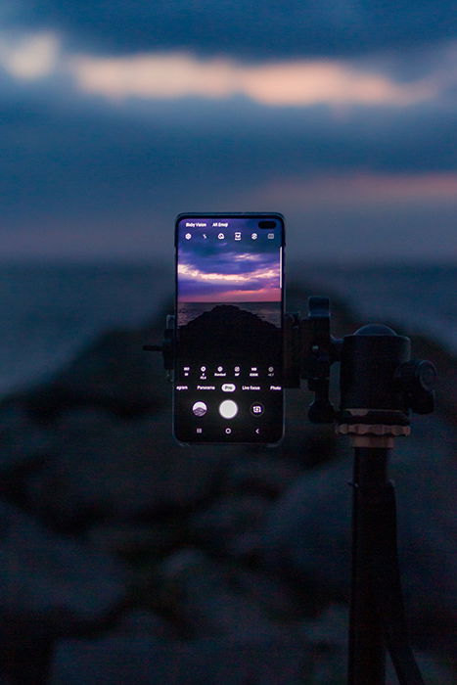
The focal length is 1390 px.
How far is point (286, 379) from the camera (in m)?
0.95
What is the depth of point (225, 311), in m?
0.98
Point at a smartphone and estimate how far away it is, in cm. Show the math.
Pixel: (228, 329)
Edge pixels: (228, 442), (230, 213)
Apparent span = sqrt((230 - 228)^2 + (442 - 213)^2) = 229 px
Physical span: about 16.1 cm
Distance from the camera = focal length * physical span / apparent span = 1390 * 16.1 / 229 = 97.7 cm
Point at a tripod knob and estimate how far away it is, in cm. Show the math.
Pixel: (418, 385)
Edge pixels: (412, 359), (425, 413)
Apparent span = sqrt((425 - 412)^2 + (413 - 359)^2) = 56 px
Physical span: about 3.6 cm
Distance from the camera = focal length * physical span / apparent span = 1390 * 3.6 / 56 = 89.4 cm
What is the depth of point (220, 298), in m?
0.99
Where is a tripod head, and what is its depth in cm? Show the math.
Pixel: (360, 377)
Edge pixels: (288, 316), (429, 412)
Apparent span = sqrt((429 - 288)^2 + (412 - 316)^2) = 171 px
Physical span: about 11.5 cm
Distance from the camera = focal length * physical span / apparent span = 1390 * 11.5 / 171 = 93.5 cm
